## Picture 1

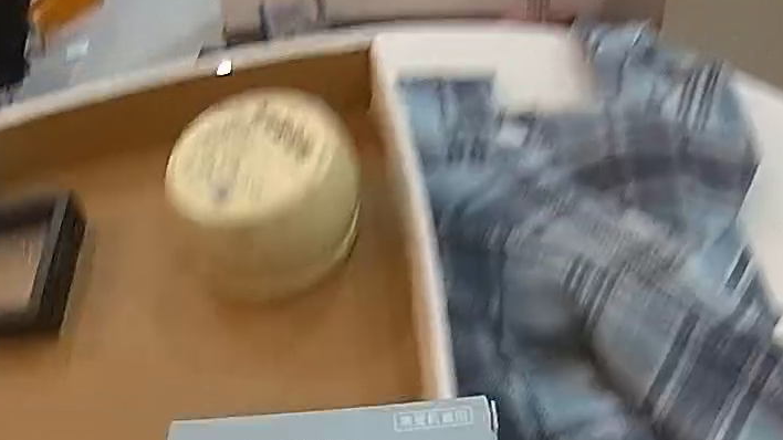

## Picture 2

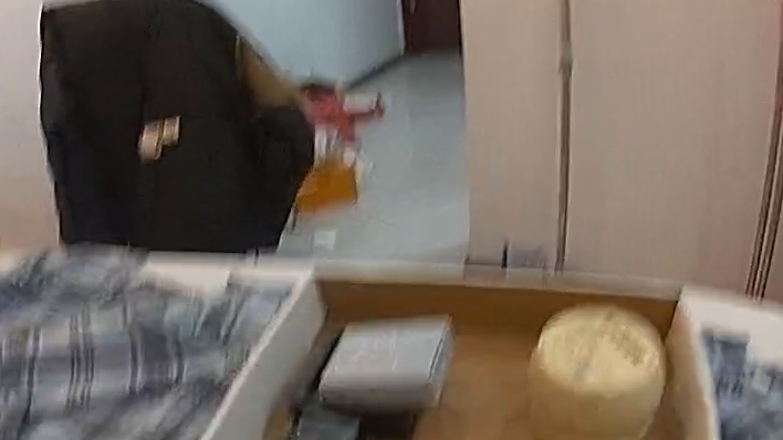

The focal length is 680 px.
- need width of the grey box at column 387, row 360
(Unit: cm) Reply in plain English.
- About 6.8 cm.
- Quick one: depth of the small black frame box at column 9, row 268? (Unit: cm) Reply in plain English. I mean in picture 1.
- Maybe 30.2 cm.
